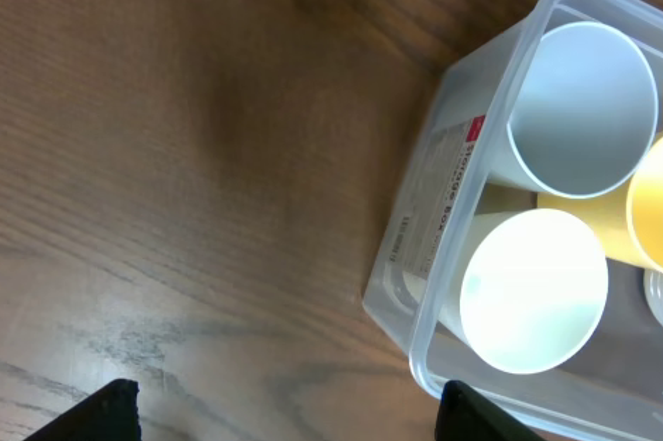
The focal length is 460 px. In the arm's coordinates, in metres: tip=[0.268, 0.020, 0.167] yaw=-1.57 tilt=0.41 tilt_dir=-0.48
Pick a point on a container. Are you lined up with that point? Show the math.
Container: pixel (634, 398)
Going straight down, the gripper lands at: (220, 272)
Gap right in the image ≈ 0.300 m
Gap up in the image ≈ -0.099 m
Image right, in the arm's axes = (cos(yaw), sin(yaw)) = (cos(-1.57), sin(-1.57)) = (0.001, -1.000)
Image up, in the arm's axes = (-sin(yaw), cos(yaw)) = (1.000, 0.001)
Move = gap right × image right + gap up × image up = 0.300 × (0.001, -1.000) + (-0.099) × (1.000, 0.001) = (-0.099, -0.300) m
New position = tip + move = (0.268, 0.020) + (-0.099, -0.300) = (0.169, -0.280) m
Length of the move = √((-0.099)² + (-0.300)²) = 0.316 m
Lined up (within 0.02 m)? 0.316 ≥ 0.02, so no
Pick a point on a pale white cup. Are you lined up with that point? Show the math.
Pale white cup: pixel (526, 293)
Going straight down, the gripper lands at: (220, 272)
Gap right in the image ≈ 0.137 m
Gap up in the image ≈ 0.001 m
Image right, in the arm's axes = (cos(yaw), sin(yaw)) = (cos(-1.57), sin(-1.57)) = (0.001, -1.000)
Image up, in the arm's axes = (-sin(yaw), cos(yaw)) = (1.000, 0.001)
Move = gap right × image right + gap up × image up = 0.137 × (0.001, -1.000) + 0.001 × (1.000, 0.001) = (0.001, -0.137) m
New position = tip + move = (0.268, 0.020) + (0.001, -0.137) = (0.269, -0.117) m
Length of the move = √(0.001² + (-0.137)²) = 0.137 m
Lined up (within 0.02 m)? 0.137 ≥ 0.02, so no
